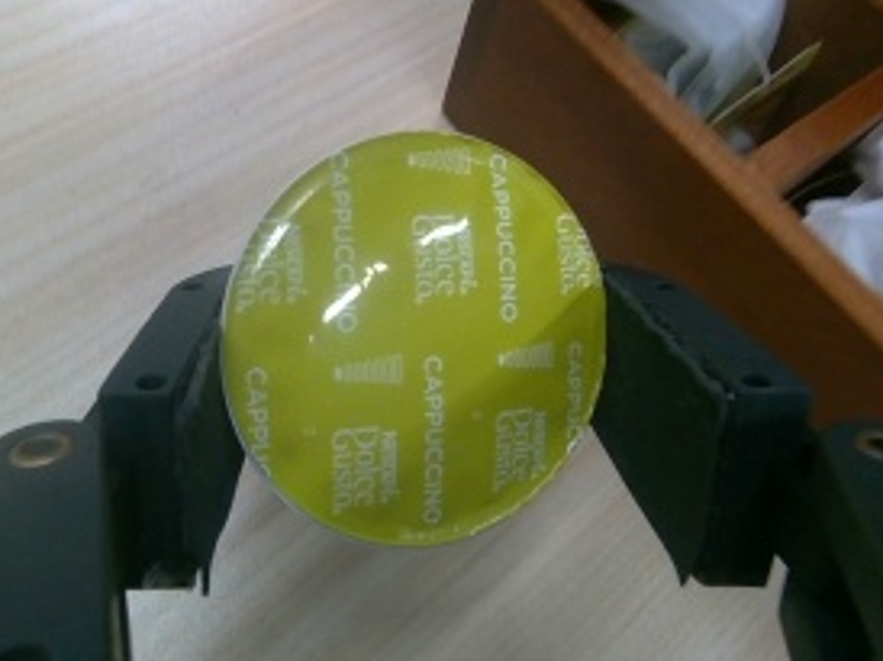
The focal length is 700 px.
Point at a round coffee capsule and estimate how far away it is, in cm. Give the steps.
Location: (414, 314)
Edge pixels: (414, 133), (414, 543)
Size in the image = 543 - 133 = 410 px
Real size ≈ 5.1 cm
Depth = focal length × real size / size in the image = 700 × 5.1 / 410 = 8.7 cm
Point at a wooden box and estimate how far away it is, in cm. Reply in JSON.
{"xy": [684, 207], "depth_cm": 13.0}
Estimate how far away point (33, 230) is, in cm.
16.2
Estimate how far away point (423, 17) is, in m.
0.202
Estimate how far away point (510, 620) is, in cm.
13.8
